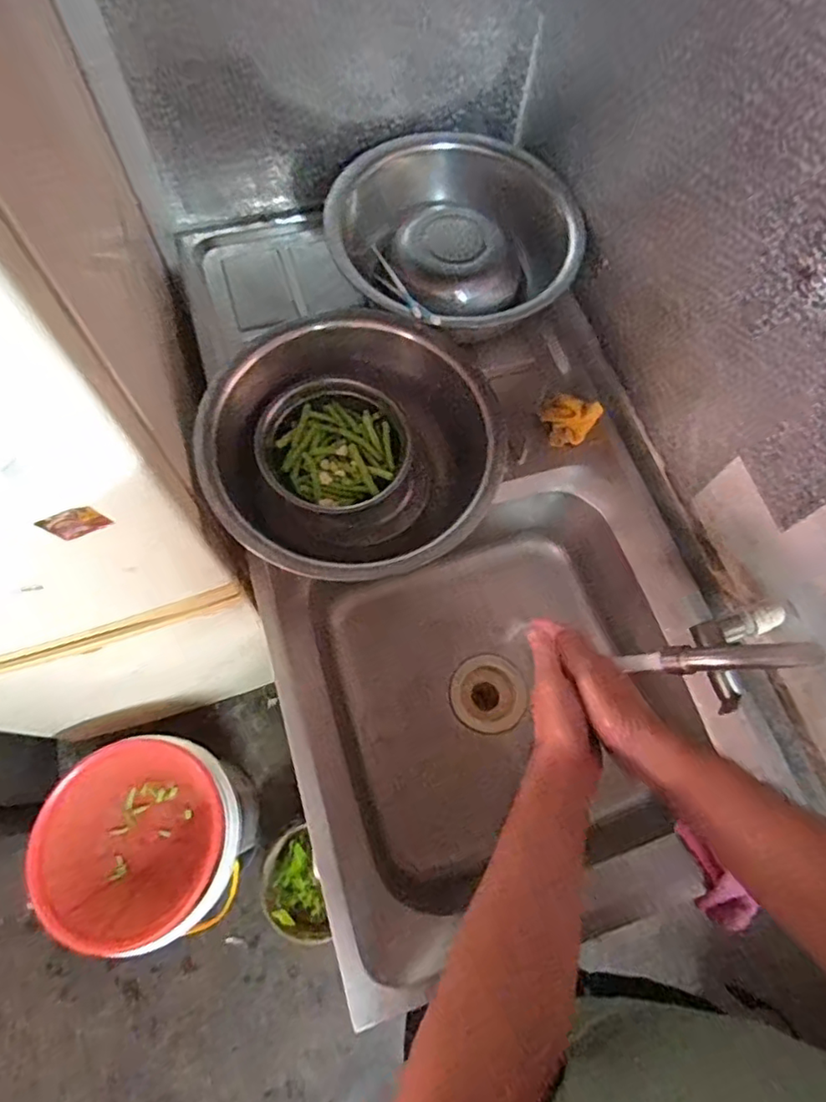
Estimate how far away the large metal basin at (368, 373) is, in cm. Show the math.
Edges: (193, 444), (505, 444)
Physical size ~ 37.6 cm
Size in pixels = 505 - 193 = 312 px
Focal length ~ 580 px
Depth = focal length * physical size / size in pixels = 580 * 37.6 / 312 = 69.9 cm
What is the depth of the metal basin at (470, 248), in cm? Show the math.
Edges: (323, 235), (586, 235)
Physical size ~ 35.9 cm
Size in pixels = 586 - 323 = 263 px
Depth = focal length * physical size / size in pixels = 580 * 35.9 / 263 = 79.2 cm
